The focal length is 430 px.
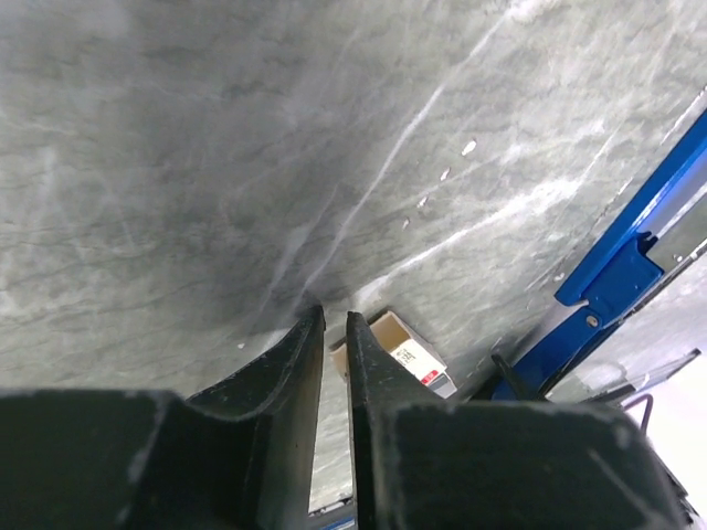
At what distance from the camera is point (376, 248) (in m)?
0.139

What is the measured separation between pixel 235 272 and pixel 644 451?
103 millimetres

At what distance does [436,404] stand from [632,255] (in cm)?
21.3

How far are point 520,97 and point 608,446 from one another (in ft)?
0.361

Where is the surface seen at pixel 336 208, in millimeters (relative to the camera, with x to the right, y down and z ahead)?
(-4, -16, 119)

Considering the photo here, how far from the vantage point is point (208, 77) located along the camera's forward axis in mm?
80

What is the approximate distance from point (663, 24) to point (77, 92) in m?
0.151

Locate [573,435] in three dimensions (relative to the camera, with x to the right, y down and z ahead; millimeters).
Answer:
(17, 13, 32)

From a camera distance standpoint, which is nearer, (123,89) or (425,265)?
(123,89)

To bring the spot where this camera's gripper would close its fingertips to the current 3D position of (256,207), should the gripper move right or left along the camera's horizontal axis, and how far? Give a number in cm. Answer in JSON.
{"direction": "left", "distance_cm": 1.8}

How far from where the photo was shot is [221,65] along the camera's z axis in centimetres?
8.0

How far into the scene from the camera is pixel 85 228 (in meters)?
0.091

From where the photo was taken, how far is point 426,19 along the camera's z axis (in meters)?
0.091

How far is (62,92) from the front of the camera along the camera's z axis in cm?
7.2

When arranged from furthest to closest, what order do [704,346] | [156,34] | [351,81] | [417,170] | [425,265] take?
[704,346], [425,265], [417,170], [351,81], [156,34]

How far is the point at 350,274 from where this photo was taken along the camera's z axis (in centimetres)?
14.3

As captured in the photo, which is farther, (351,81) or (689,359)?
(689,359)

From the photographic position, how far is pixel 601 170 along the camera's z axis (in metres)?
0.166

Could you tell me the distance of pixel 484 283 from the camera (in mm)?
190

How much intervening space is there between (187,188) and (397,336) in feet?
0.328

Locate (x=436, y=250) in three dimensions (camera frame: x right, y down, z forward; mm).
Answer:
(30, -6, 155)

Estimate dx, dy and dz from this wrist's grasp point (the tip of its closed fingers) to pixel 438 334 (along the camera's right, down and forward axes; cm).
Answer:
(4.7, 1.4, 5.6)

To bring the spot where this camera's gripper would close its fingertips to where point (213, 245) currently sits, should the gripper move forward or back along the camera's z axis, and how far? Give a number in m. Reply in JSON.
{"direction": "back", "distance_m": 0.040}

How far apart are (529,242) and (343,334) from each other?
8.7cm

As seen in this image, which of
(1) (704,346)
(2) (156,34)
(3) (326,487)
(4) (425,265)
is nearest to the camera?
(2) (156,34)

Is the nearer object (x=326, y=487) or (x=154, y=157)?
(x=154, y=157)

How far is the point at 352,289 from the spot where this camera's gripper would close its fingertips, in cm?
1.2
